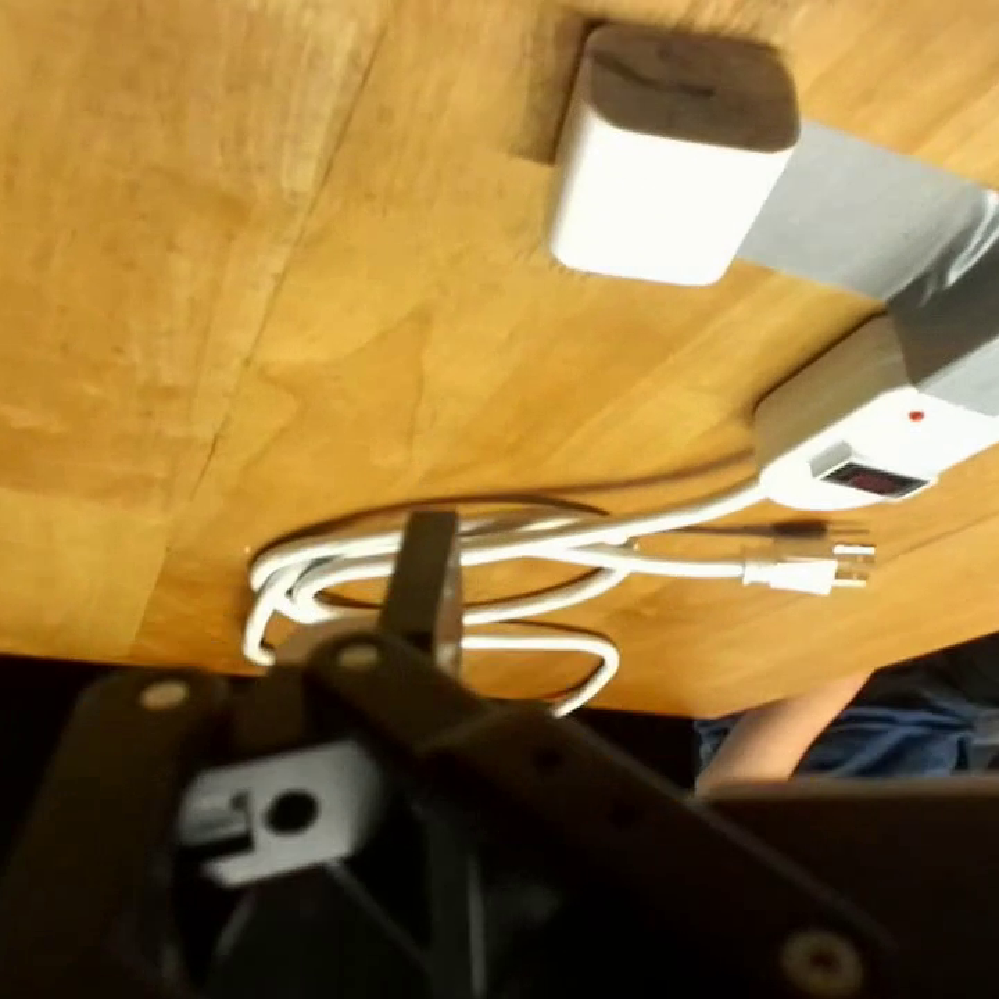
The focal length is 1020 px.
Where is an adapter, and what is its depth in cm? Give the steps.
Location: (670, 194)
Edge pixels: (560, 141), (783, 171)
Apparent size = √((783 - 560)² + (171 - 141)²) = 225 px
True size ≈ 4.2 cm
Depth = focal length · true size / apparent size = 1020 · 4.2 / 225 = 19.0 cm
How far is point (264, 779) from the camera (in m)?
0.111
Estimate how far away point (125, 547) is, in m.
0.429
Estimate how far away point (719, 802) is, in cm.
8.8
